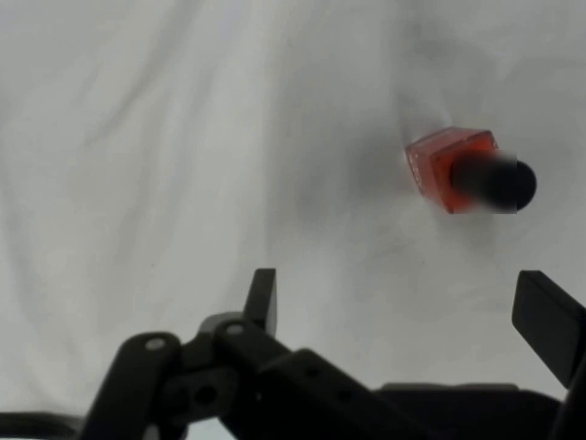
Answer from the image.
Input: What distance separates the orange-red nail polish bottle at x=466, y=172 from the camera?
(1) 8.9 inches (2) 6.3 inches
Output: 2
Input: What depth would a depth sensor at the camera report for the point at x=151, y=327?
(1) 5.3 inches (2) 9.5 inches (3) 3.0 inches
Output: 2
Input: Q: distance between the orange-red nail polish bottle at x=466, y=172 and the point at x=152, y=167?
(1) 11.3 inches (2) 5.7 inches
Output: 2
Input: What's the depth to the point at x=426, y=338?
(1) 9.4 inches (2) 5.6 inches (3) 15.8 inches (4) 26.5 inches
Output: 1
